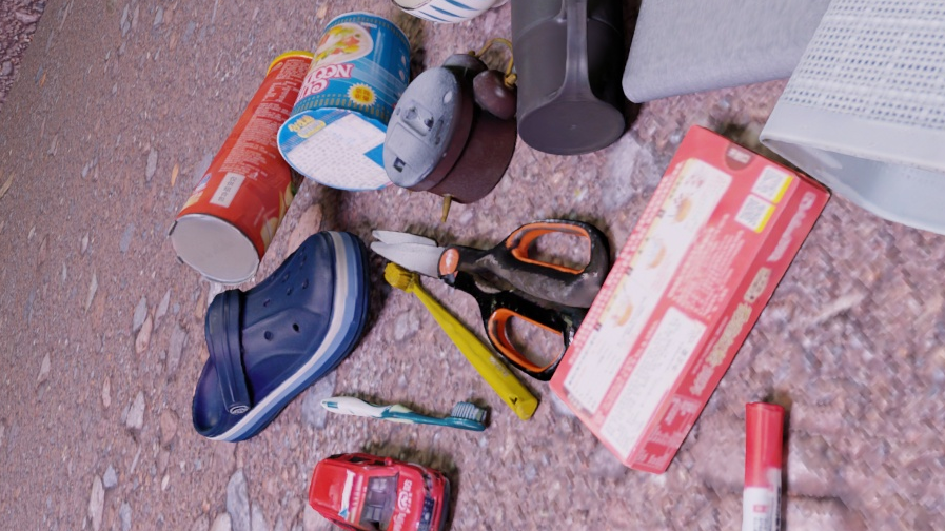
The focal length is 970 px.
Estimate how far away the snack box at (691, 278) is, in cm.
45.8
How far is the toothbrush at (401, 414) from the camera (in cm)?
63.5
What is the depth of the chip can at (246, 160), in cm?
76.0
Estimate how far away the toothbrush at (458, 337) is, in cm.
60.6
